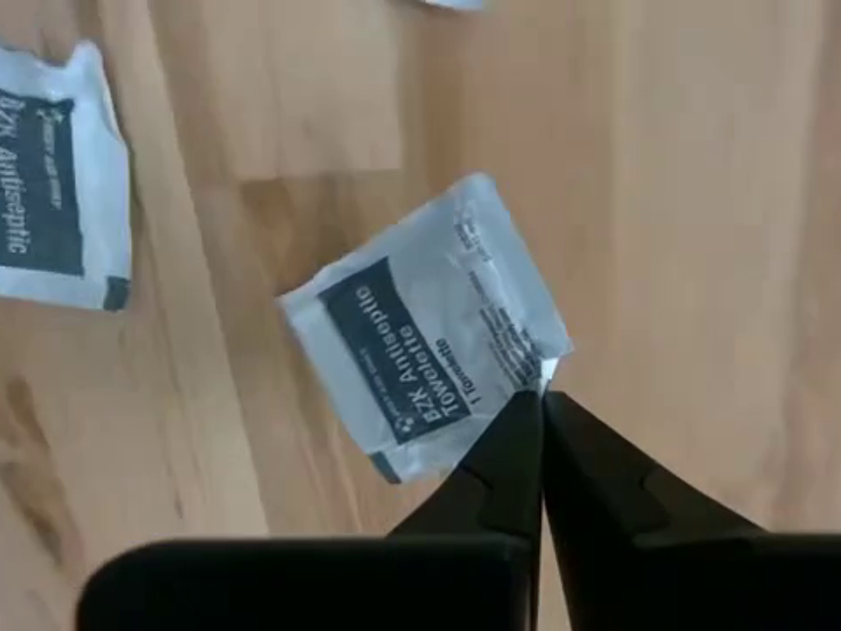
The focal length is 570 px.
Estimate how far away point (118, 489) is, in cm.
13.5
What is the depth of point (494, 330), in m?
0.112
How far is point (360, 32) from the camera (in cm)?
10.9
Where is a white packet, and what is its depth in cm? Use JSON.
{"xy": [424, 321], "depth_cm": 11.5}
